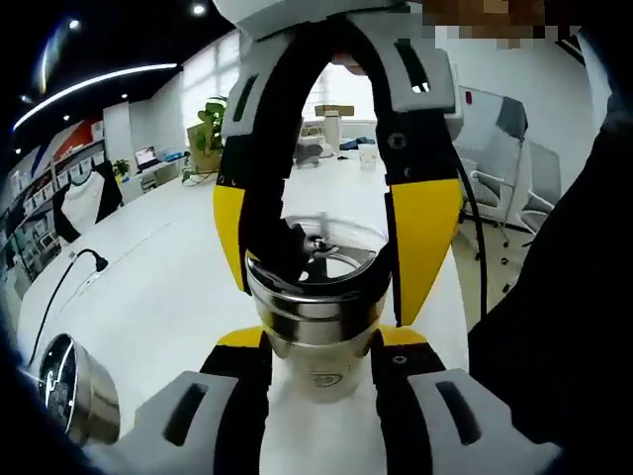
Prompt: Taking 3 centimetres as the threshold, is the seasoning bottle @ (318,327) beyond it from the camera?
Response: yes

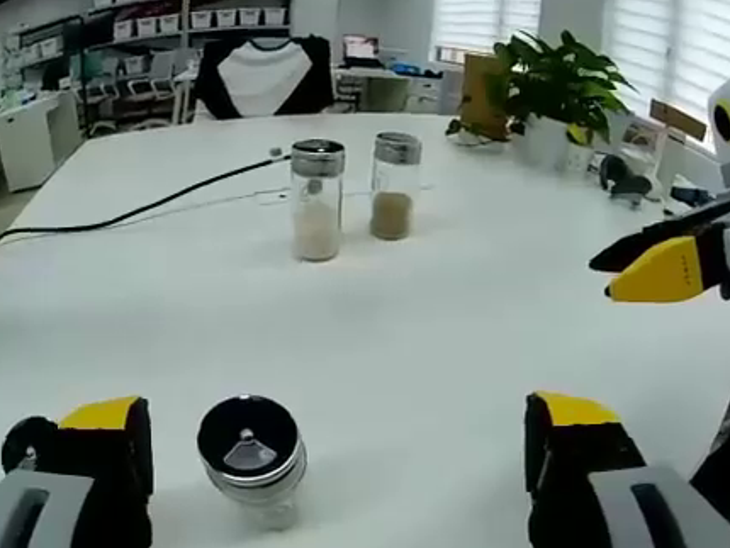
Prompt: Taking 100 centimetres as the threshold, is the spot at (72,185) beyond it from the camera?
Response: no

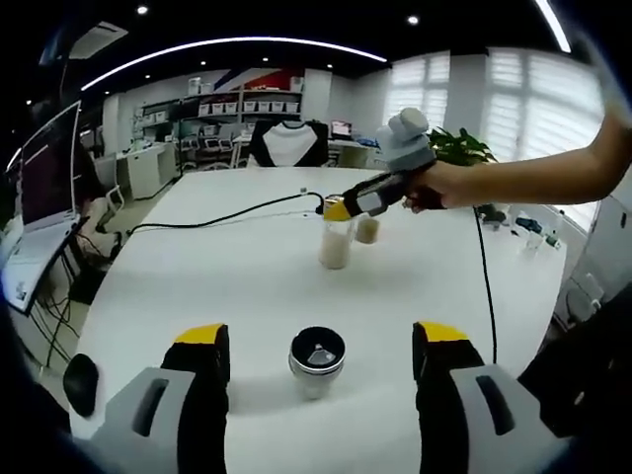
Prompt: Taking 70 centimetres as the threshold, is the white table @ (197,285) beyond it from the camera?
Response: no

